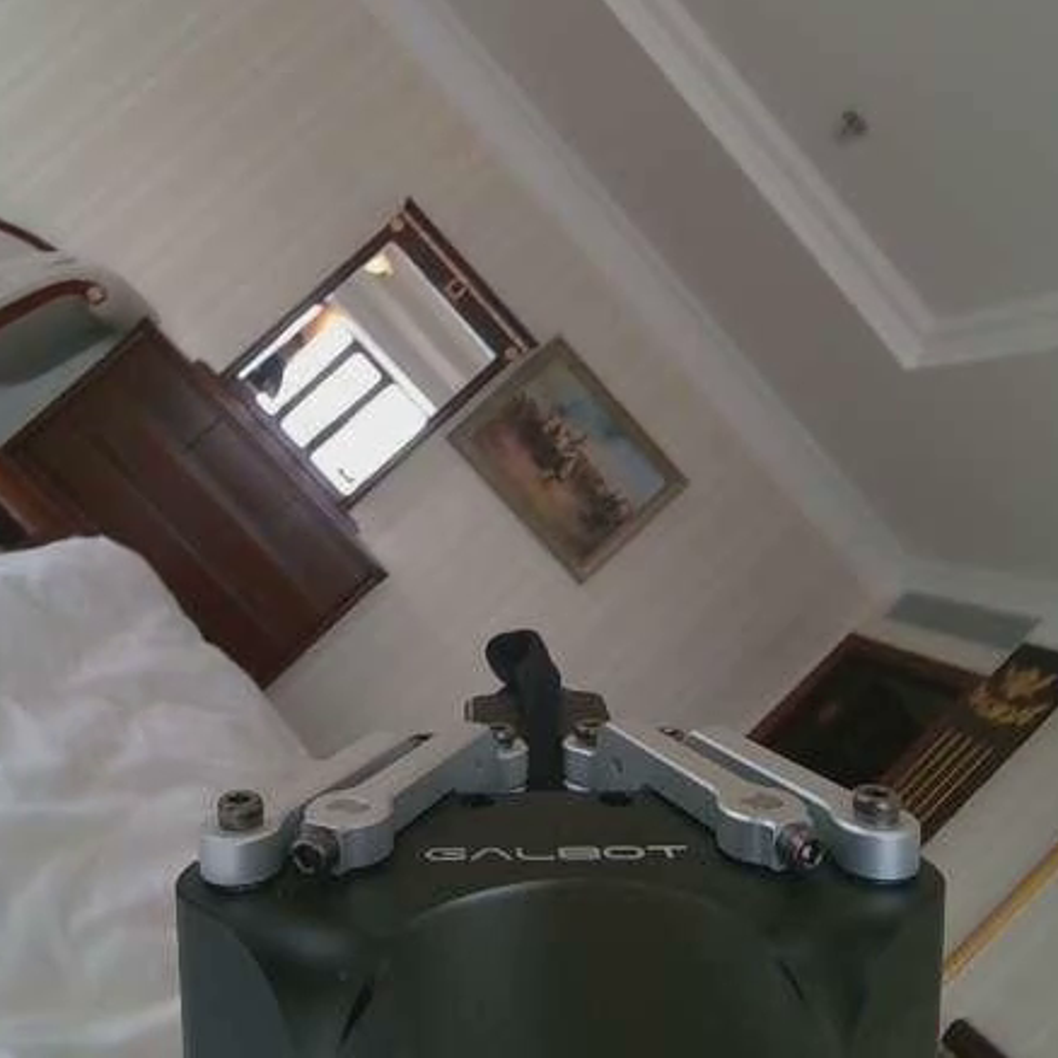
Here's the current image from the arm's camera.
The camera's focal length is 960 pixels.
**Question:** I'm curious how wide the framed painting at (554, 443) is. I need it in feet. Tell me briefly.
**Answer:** Maybe 2.7 feet.

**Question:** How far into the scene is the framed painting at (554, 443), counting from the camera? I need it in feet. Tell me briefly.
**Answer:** 12.5 feet from the camera.

